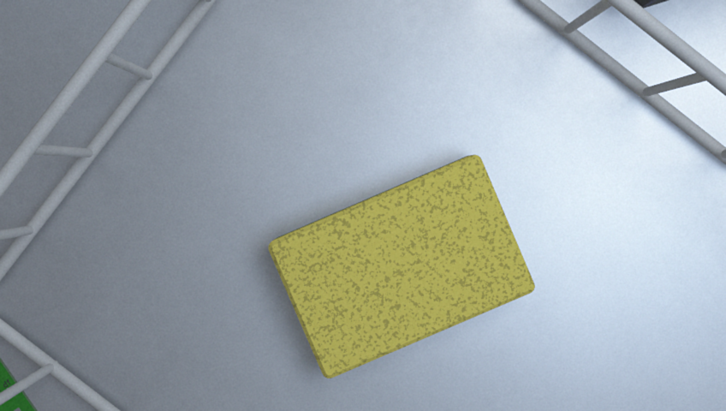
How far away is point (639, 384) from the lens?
1.557 feet

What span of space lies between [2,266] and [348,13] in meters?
0.215

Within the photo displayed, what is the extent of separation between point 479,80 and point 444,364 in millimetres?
146

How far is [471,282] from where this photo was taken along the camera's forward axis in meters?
0.447

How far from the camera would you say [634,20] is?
0.374 metres

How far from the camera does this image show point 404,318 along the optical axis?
1.470 feet

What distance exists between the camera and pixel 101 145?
0.463 metres

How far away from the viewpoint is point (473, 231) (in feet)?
1.465

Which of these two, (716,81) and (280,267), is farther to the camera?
(280,267)

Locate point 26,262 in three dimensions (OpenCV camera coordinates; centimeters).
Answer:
(-17.2, 2.9, 47.1)

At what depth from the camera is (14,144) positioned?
469mm

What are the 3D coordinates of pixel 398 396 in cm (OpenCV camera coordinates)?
(1.8, 9.8, 47.4)

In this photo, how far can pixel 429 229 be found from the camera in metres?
0.447

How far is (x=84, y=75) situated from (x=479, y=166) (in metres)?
0.187

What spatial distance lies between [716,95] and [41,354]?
36.5 centimetres

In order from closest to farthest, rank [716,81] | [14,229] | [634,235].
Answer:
[716,81]
[14,229]
[634,235]

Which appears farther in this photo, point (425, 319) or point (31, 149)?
point (425, 319)
